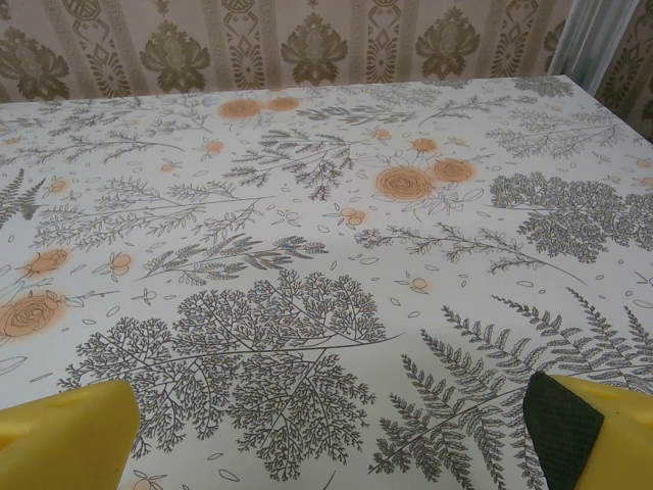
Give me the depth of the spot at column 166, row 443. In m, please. Approximately 0.164 meters.
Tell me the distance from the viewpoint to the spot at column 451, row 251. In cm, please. Maybe 24.2 centimeters.
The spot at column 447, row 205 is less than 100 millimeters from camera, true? no
